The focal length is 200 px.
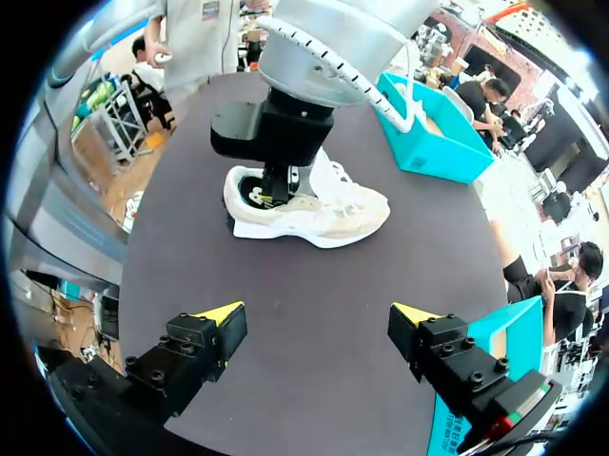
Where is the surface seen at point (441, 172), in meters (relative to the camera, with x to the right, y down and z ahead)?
(0.346, -0.174, 0.471)

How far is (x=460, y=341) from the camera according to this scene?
0.061m

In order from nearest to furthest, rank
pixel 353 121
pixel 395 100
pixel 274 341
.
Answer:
pixel 274 341, pixel 395 100, pixel 353 121

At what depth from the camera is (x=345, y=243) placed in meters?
0.353

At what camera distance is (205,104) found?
49.4cm

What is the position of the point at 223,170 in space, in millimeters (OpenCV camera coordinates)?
(-211, -140, 392)

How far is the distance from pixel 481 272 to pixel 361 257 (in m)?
0.355

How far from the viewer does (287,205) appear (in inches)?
10.49

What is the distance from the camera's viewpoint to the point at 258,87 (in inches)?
22.21

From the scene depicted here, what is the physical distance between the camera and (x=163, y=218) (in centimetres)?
32.6

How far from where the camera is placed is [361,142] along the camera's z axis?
49.4cm

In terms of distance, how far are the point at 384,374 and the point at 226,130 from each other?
417mm

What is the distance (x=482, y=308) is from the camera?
351 millimetres

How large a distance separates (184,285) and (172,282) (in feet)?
0.087

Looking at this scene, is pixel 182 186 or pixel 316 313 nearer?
pixel 316 313

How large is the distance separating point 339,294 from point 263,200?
0.195 metres

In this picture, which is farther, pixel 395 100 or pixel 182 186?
pixel 395 100

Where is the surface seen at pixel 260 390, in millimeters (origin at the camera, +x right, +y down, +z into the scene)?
(-93, 253, 238)

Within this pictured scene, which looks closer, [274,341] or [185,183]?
[274,341]

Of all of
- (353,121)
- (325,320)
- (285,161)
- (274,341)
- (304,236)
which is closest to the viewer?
(285,161)

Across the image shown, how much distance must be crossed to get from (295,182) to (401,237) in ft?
0.904

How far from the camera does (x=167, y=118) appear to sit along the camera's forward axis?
1310 millimetres

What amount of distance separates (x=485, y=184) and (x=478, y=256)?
1.214m
